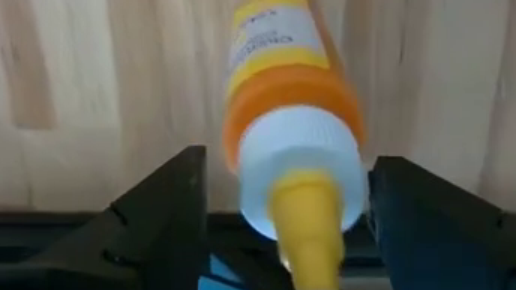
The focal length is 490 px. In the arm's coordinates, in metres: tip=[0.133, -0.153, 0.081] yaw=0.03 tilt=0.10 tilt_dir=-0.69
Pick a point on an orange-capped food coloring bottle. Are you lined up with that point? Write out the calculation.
Orange-capped food coloring bottle: pixel (294, 134)
Going straight down, the gripper lands at: (295, 171)
Gap right in the picture ≈ -0.002 m
Gap up in the picture ≈ 0.012 m
Picture right, in the arm's axes = (cos(yaw), sin(yaw)) = (cos(0.03), sin(0.03)) = (1.000, 0.030)
Picture up, in the arm's axes = (-sin(yaw), cos(yaw)) = (-0.030, 1.000)
Move = gap right × picture right + gap up × picture up = -0.002 × (1.000, 0.030) + 0.012 × (-0.030, 1.000) = (-0.002, 0.012) m
New position = tip + move = (0.133, -0.153) + (-0.002, 0.012) = (0.131, -0.141) m
Length of the move = √((-0.002)² + 0.012²) = 0.012 m
Lined up (within 0.02 m)? 0.012 < 0.02, so yes
